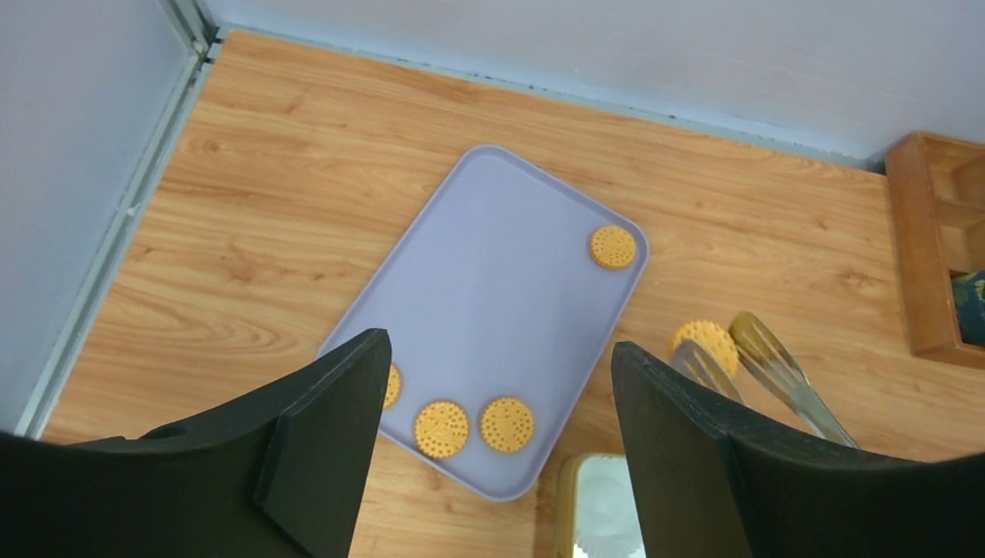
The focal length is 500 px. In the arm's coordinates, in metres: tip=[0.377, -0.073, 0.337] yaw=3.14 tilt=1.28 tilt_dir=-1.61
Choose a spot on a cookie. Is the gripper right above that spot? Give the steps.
Cookie: at (508, 415)
Where the gripper would land: (455, 444)
Error right in the picture ~ 0.045 m
Error up in the picture ~ 0.026 m
Picture right, in the arm's axes = (cos(yaw), sin(yaw)) = (cos(3.14), sin(3.14)) = (-1.000, 0.002)
Picture up, in the arm's axes = (-sin(yaw), cos(yaw)) = (-0.002, -1.000)
Move = error right * picture right + error up * picture up = 0.045 * (-1.000, 0.002) + 0.026 * (-0.002, -1.000) = (-0.045, -0.026) m
New position = tip + move = (0.377, -0.073) + (-0.045, -0.026) = (0.332, -0.099) m
Distance to move = sqrt((-0.045)**2 + (-0.026)**2) = 0.052 m
Lined up (within 0.02 m)? 0.052 >= 0.02, so no
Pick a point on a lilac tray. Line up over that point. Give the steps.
Lilac tray: at (490, 295)
Where the gripper would land: (455, 444)
Error right in the picture ~ 0.027 m
Error up in the picture ~ 0.140 m
Picture right, in the arm's axes = (cos(yaw), sin(yaw)) = (cos(3.14), sin(3.14)) = (-1.000, 0.002)
Picture up, in the arm's axes = (-sin(yaw), cos(yaw)) = (-0.002, -1.000)
Move = error right * picture right + error up * picture up = 0.027 * (-1.000, 0.002) + 0.140 * (-0.002, -1.000) = (-0.027, -0.140) m
New position = tip + move = (0.377, -0.073) + (-0.027, -0.140) = (0.350, -0.213) m
Distance to move = sqrt((-0.027)**2 + (-0.140)**2) = 0.143 m
Lined up to begin with (within 0.02 m)? 0.143 >= 0.02, so no
